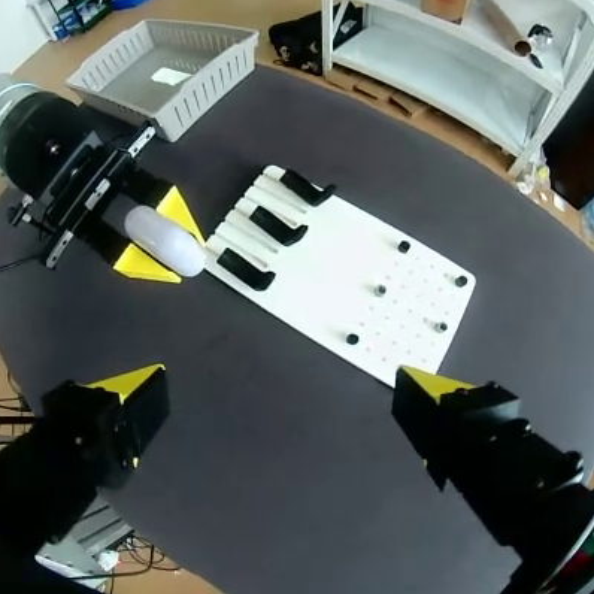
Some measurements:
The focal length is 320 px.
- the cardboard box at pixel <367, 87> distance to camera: 56.9 in.
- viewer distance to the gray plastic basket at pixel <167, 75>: 20.2 in.
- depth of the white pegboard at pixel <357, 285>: 13.2 in.
